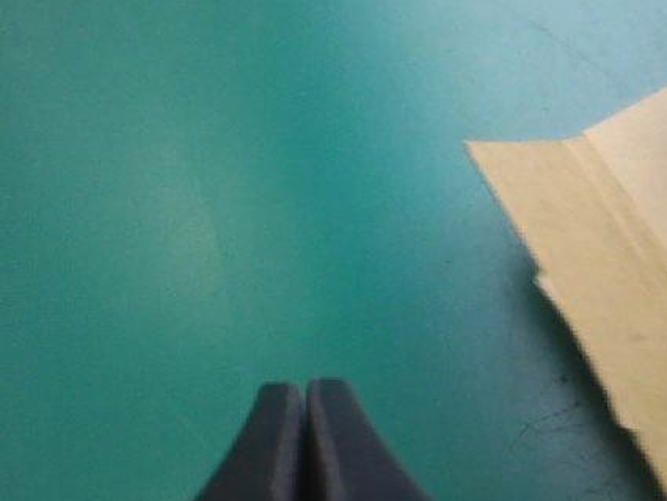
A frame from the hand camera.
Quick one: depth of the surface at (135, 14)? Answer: The scene depth at the surface at (135, 14) is 51.9 centimetres.
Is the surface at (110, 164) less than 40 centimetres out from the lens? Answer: no
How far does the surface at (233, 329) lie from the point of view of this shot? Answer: In this image, the depth of the surface at (233, 329) is roughly 43.0 centimetres.
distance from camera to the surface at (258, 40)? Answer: The surface at (258, 40) lies at roughly 48.2 centimetres from the camera.
